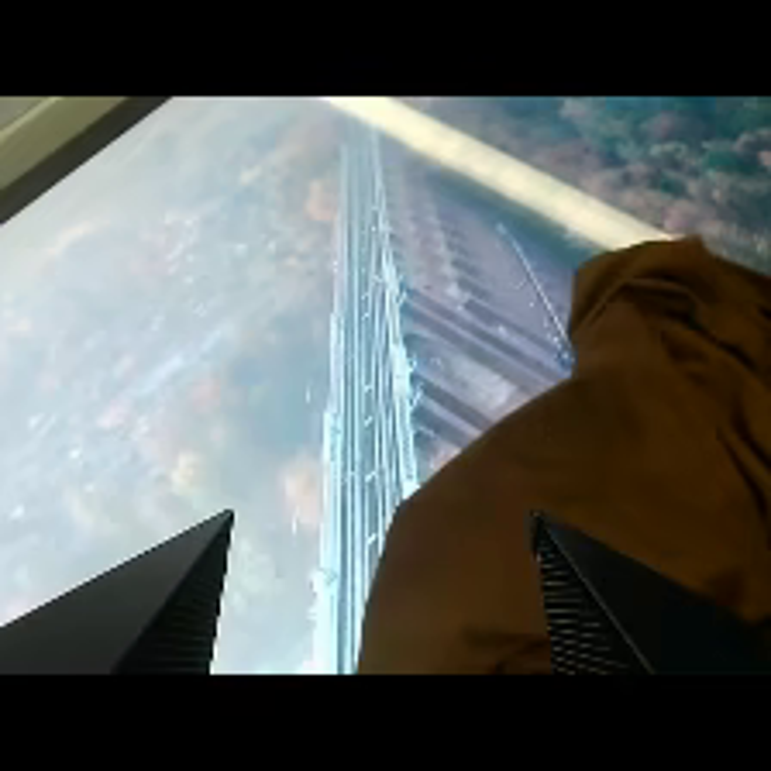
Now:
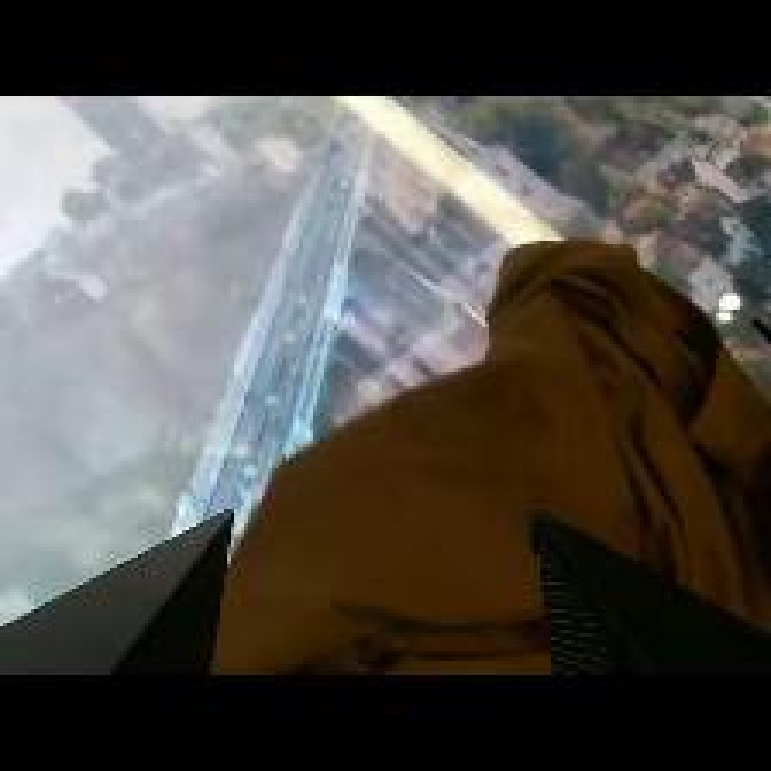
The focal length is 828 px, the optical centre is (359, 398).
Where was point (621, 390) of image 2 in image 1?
[713, 379]
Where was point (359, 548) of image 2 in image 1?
[480, 576]
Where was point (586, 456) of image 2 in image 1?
[687, 450]
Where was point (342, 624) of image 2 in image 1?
[474, 650]
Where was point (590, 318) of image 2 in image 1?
[668, 315]
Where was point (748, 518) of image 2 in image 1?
out of view
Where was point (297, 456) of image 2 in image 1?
[413, 495]
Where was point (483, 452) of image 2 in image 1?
[584, 465]
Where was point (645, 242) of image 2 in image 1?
[714, 229]
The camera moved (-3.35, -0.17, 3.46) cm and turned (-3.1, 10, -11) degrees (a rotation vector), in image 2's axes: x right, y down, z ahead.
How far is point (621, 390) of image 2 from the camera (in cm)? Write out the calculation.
Match in image 1: (713, 379)
Lens distortion: small
Corrected for the turn = (713, 379) rotated by (3.1, -10, 11) degrees = (555, 387)
Disparity in x = 555 − 621 = -66 px
Pixels from centre = 555 − 359 = 196 px
Depth = (focal length × move right − pixels from centre × move ahead) ÷ disparity = (828 × (-3.35) − 196 × 3.46) ÷ (-66) = (-2773.8 − 678.16) ÷ (-66) = -3451.96 ÷ (-66) = 52.3 cm
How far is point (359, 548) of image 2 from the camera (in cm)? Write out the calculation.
Match in image 1: (480, 576)
Lens distortion: small
Corrected for the turn = (480, 576) rotated by (3.1, -10, 11) degrees = (304, 534)
Disparity in x = 304 − 359 = -55 px
Pixels from centre = 304 − 359 = -55 px
Depth = (focal length × move right − pixels from centre × move ahead) ÷ disparity = (828 × (-3.35) − (-55) × 3.46) ÷ (-55) = (-2773.8 − (-190.3)) ÷ (-55) = -2583.5 ÷ (-55) = 47.0 cm
